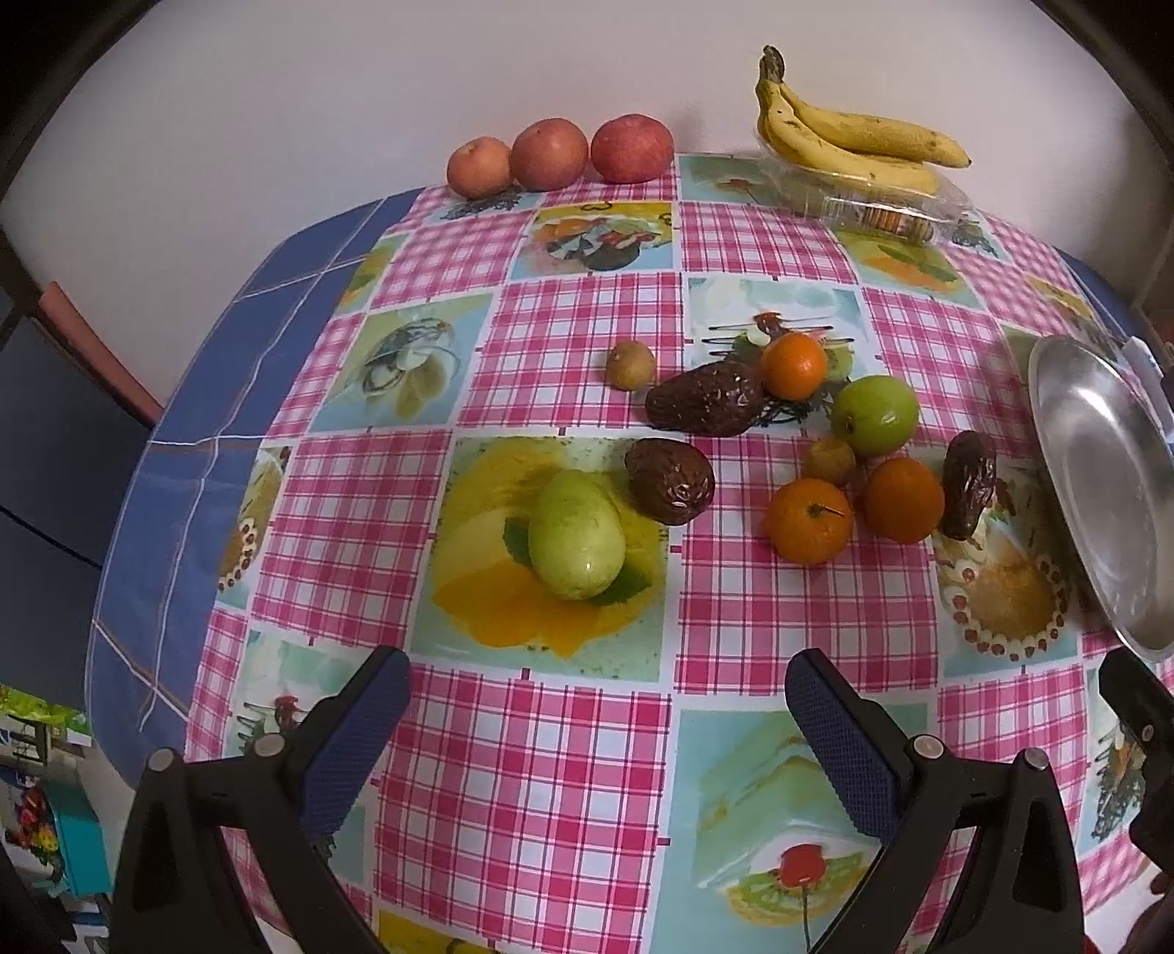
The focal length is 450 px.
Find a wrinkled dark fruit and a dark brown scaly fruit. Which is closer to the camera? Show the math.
Wrinkled dark fruit: pixel (670, 475), depth ≈ 18.0 cm
Dark brown scaly fruit: pixel (968, 472), depth ≈ 16.0 cm
Compare the depths: 16.0 < 18.0
Closer: dark brown scaly fruit
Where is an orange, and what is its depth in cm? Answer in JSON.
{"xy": [808, 514], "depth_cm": 16.1}
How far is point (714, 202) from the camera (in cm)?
30.5
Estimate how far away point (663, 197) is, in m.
0.317
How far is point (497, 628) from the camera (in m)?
0.189
